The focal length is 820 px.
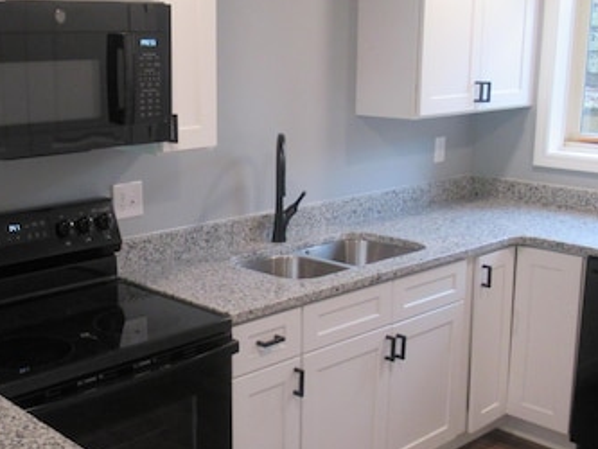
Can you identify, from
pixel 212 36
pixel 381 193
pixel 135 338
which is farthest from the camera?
pixel 381 193

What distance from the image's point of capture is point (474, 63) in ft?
11.3

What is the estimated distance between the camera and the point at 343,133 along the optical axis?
3.42 m

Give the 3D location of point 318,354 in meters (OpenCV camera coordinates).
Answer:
(0.06, 0.41, 2.59)

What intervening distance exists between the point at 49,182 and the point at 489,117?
92.4 inches

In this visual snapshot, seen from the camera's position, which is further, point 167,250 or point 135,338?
point 167,250

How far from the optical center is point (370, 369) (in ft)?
9.21

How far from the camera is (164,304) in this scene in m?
2.33

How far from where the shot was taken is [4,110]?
1963mm

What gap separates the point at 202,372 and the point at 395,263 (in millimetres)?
939

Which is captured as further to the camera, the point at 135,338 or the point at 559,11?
the point at 559,11

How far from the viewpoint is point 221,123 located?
2.93 meters

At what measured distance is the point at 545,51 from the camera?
384 cm

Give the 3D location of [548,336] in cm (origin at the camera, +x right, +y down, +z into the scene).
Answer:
(96, 44, 334)

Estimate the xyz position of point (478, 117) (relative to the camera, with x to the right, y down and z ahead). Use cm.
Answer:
(86, -52, 410)

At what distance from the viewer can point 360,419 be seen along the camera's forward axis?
2.81 m

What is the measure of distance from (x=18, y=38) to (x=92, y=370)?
0.83 meters

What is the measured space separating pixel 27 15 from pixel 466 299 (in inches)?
76.5

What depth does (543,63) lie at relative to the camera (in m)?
3.86

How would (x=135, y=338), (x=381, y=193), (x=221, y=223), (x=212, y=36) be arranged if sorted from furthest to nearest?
(x=381, y=193) → (x=221, y=223) → (x=212, y=36) → (x=135, y=338)

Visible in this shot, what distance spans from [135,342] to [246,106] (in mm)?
1238

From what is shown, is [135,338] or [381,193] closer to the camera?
[135,338]

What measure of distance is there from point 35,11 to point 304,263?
144 centimetres
